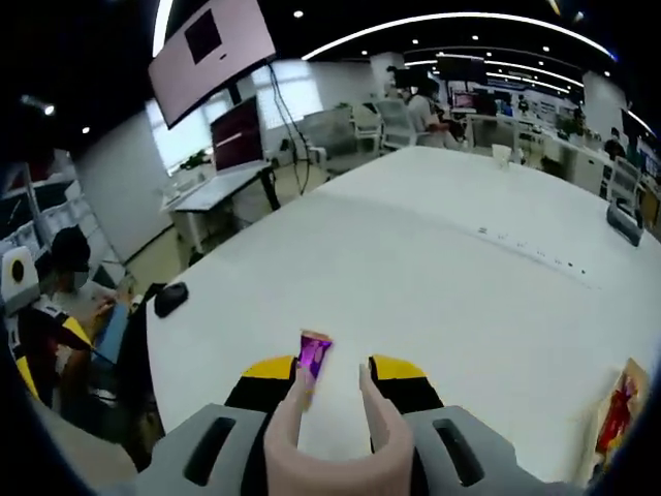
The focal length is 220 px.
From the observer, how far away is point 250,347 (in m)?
0.260

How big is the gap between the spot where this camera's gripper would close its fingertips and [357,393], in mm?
105

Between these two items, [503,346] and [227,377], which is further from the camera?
[227,377]

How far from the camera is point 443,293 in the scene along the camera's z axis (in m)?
0.260

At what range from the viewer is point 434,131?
1.648 m

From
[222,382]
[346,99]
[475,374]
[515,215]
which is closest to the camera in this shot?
[475,374]

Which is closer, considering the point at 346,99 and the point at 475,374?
the point at 475,374

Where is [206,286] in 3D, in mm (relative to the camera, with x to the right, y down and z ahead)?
(-260, 62, 390)

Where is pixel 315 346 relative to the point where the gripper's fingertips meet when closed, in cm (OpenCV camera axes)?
(-3.1, 4.5, 10.1)

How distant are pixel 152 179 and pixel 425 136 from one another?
440.6 cm

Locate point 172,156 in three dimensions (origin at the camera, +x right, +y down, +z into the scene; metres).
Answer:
(-2.996, -1.857, 2.964)

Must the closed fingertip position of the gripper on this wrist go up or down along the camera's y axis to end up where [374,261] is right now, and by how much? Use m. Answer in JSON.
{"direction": "up", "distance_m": 0.046}

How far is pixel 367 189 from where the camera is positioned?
57.2cm

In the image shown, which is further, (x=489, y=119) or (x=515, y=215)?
(x=489, y=119)

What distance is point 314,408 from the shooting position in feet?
0.605

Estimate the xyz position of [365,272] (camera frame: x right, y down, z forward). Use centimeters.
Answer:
(4.7, 2.4, 32.7)

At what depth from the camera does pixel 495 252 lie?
28.8 centimetres

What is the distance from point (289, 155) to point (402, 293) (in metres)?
5.011

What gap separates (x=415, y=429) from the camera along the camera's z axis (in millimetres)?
50

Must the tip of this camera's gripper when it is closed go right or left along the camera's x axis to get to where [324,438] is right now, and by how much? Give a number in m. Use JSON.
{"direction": "left", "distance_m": 0.020}

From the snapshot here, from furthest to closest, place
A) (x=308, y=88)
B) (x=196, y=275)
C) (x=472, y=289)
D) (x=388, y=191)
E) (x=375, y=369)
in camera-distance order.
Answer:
1. (x=308, y=88)
2. (x=388, y=191)
3. (x=196, y=275)
4. (x=472, y=289)
5. (x=375, y=369)

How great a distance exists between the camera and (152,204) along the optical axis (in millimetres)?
3033

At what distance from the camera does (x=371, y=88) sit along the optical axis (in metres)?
4.760

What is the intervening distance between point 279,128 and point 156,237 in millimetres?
3480

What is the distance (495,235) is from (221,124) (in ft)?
3.007

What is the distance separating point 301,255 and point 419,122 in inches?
73.44

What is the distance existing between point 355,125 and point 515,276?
3438 mm
